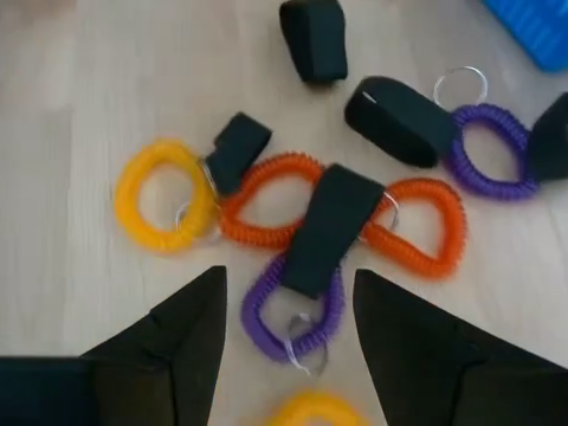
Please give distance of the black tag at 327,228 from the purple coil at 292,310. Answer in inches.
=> About 1.8 inches
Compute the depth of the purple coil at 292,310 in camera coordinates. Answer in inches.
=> About 7.5 inches
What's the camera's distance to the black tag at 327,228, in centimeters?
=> About 18.2 centimeters
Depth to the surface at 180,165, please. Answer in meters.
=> About 0.205 meters
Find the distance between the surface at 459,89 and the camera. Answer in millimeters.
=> About 252 millimeters
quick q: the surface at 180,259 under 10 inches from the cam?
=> Yes
